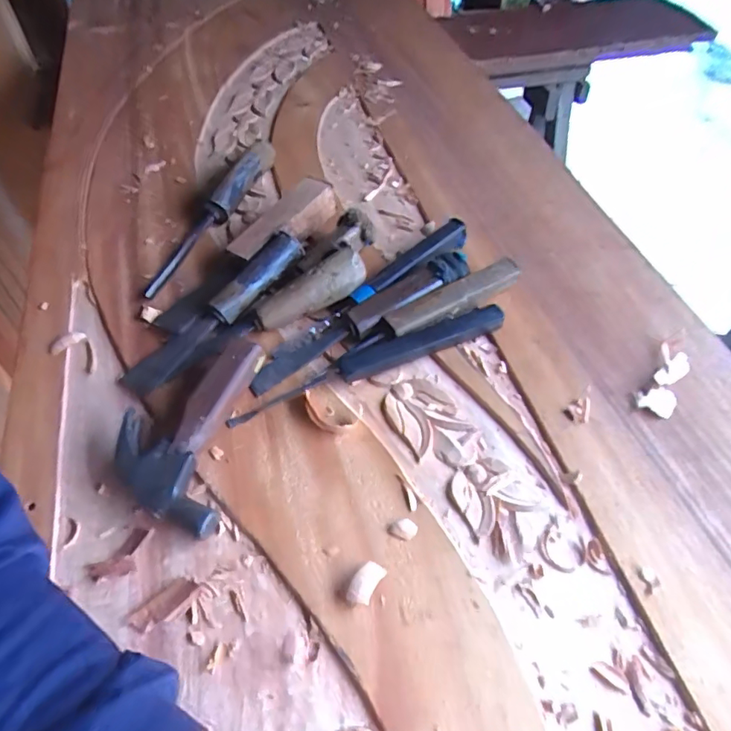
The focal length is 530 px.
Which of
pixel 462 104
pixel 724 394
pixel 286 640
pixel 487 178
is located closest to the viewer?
pixel 286 640

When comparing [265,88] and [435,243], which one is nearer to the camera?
[435,243]

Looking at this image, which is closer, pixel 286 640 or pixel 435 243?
pixel 286 640

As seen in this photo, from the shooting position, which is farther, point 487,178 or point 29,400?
point 487,178

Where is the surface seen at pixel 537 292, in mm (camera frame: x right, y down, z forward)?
(162, -69, 496)

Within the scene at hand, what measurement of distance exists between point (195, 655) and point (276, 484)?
0.12 metres

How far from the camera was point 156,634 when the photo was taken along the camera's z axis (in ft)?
1.08

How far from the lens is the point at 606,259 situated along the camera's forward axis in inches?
20.05

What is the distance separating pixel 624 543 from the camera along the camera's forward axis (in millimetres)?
353

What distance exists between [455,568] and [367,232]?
30.7cm

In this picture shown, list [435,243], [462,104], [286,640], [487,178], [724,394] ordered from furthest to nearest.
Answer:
[462,104] > [487,178] > [435,243] > [724,394] > [286,640]

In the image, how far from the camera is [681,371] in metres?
0.43

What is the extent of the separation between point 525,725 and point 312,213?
44.3 cm

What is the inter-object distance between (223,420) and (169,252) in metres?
0.23

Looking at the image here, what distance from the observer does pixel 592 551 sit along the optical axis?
13.90 inches

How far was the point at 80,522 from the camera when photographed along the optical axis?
37.4 centimetres

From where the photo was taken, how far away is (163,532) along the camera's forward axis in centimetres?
36.6

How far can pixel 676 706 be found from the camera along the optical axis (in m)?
0.30

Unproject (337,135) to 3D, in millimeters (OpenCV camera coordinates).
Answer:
(-35, -289, 661)

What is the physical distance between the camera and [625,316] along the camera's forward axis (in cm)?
46.6

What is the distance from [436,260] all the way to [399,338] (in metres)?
0.09

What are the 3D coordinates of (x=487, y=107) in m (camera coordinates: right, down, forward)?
(0.160, -0.338, 0.690)

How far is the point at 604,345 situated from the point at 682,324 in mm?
78
